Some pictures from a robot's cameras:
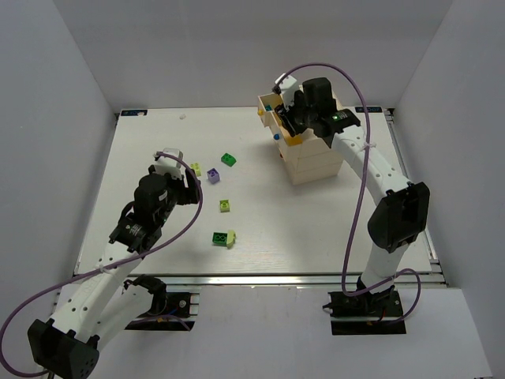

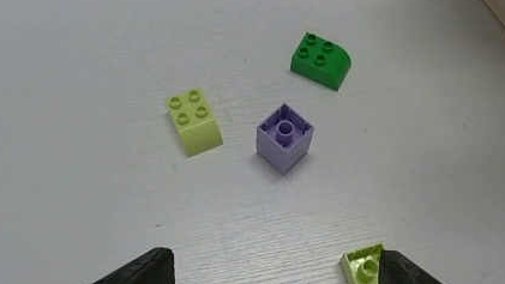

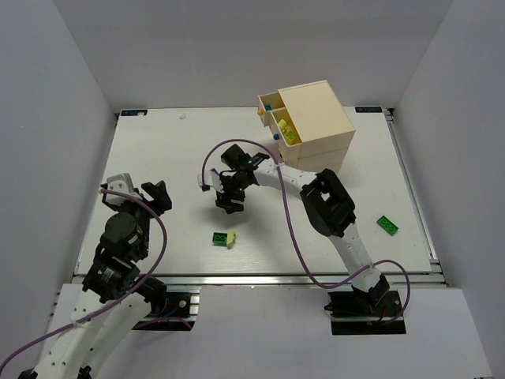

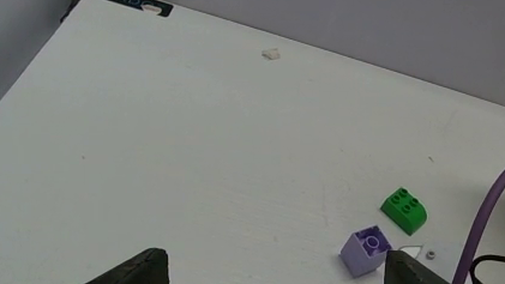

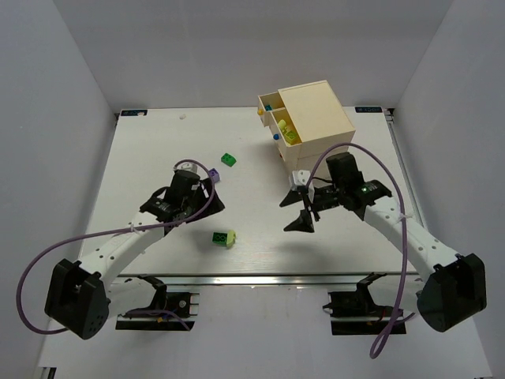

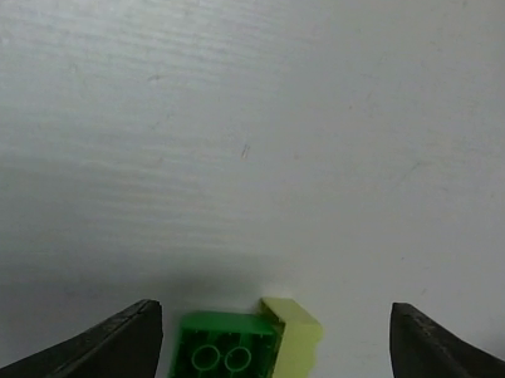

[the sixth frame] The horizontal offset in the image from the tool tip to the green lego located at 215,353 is three centimetres to the left.
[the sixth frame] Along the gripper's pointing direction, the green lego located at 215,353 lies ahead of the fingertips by three centimetres.
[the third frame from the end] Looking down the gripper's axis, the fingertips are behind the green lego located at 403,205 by twenty-six centimetres.
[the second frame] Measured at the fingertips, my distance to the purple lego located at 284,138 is twenty-two centimetres.
